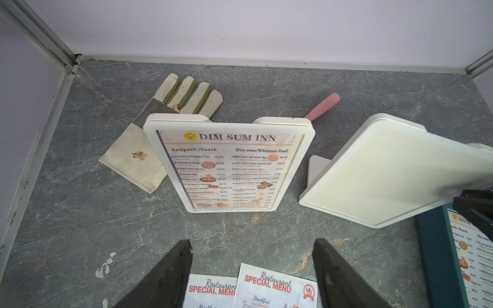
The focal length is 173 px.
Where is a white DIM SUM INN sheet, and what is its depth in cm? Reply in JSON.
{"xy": [229, 170], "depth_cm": 22.3}
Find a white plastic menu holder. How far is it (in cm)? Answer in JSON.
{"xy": [229, 126], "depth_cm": 16.7}
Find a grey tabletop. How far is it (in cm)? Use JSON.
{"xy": [80, 213], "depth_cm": 31.6}
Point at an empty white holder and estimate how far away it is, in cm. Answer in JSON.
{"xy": [373, 170], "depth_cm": 23.0}
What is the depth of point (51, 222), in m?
0.31
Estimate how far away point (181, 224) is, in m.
0.33
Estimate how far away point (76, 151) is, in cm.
35.5
